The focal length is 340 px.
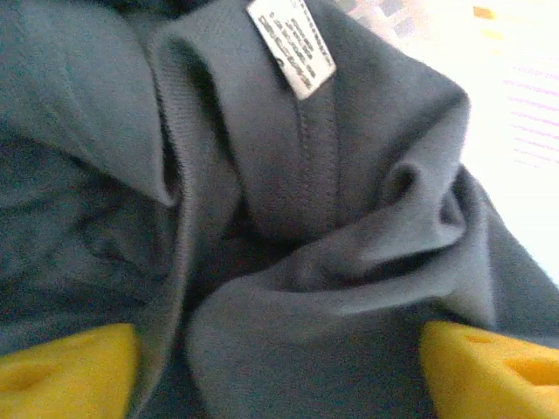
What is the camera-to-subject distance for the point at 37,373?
70 millimetres

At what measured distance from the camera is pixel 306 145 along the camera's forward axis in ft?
0.289

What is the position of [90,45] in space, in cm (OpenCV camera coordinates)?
(-3.3, -3.0, 6.2)

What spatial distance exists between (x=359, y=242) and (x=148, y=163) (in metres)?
0.047

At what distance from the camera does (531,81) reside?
159 mm

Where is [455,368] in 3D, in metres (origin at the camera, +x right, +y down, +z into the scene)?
(0.041, 0.036, 0.076)

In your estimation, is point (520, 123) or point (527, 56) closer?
point (527, 56)

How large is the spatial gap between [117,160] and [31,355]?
46mm

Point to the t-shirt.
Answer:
[288, 219]

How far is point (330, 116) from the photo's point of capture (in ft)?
0.280

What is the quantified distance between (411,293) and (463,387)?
2.4 cm

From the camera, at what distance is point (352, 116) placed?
3.27 inches

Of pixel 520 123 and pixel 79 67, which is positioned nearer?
pixel 79 67

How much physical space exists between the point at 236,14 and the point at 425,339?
0.090 m

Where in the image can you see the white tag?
[290, 45]

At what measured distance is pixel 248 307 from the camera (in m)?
0.079

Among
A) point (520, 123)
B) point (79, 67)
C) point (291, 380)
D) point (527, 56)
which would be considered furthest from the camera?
point (520, 123)

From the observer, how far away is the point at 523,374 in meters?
0.071

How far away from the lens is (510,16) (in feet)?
0.461
